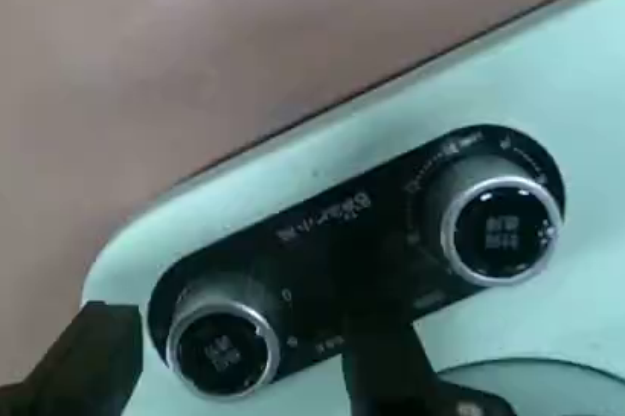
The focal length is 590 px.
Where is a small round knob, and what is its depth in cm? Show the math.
Location: (223, 340)
Opposite edges: (223, 276), (223, 398)
Apparent size = 398 - 276 = 122 px
True size ~ 3.4 cm
Distance = focal length * true size / apparent size = 590 * 3.4 / 122 = 16.4 cm
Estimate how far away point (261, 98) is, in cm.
22.4
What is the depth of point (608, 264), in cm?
17.7
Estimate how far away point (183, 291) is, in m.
0.180
